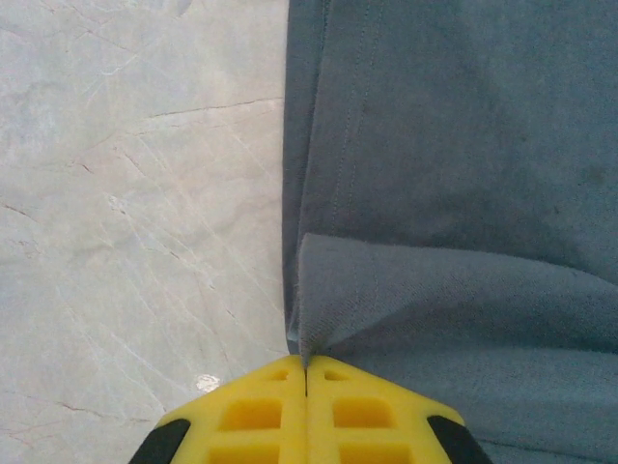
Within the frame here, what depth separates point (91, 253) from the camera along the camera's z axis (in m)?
0.18

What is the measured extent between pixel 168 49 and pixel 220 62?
0.98 inches

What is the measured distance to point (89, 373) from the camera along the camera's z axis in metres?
0.19

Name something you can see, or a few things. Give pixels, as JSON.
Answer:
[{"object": "cloth", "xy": [435, 290]}]

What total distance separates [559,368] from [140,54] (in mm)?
222

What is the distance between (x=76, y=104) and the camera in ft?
0.58

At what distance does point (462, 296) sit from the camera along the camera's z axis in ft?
0.45

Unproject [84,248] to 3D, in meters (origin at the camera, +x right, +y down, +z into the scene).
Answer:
(-0.107, 0.008, 0.184)

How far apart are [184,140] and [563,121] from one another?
164 millimetres

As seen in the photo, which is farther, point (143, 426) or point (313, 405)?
point (143, 426)

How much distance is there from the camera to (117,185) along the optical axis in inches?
7.05

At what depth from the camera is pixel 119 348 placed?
7.39 inches

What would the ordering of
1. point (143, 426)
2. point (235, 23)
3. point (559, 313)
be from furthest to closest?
point (143, 426) → point (235, 23) → point (559, 313)

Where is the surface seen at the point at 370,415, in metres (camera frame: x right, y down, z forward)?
(0.013, 0.035, 0.072)

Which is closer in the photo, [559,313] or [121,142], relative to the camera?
[559,313]

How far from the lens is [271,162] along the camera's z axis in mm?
172

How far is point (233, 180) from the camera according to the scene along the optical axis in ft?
0.57

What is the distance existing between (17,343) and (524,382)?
9.34 inches
